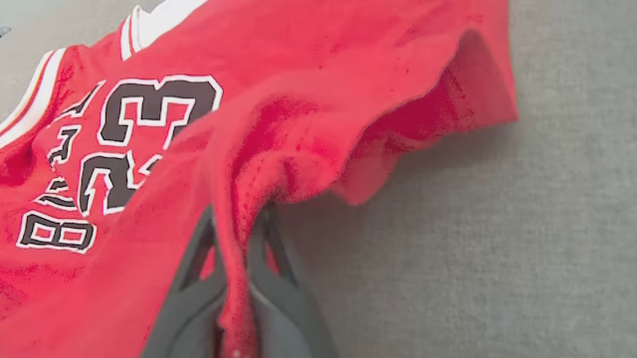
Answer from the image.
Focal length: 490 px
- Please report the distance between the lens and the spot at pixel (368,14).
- 8.7 in
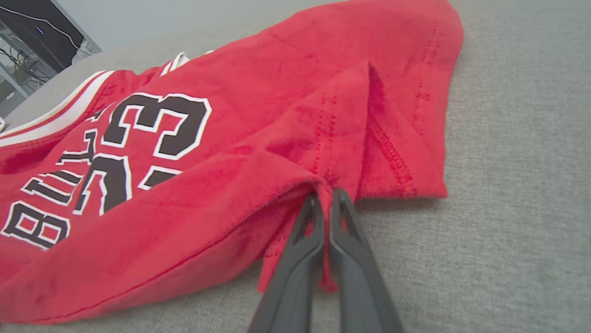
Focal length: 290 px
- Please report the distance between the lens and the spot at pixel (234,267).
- 4.8 in
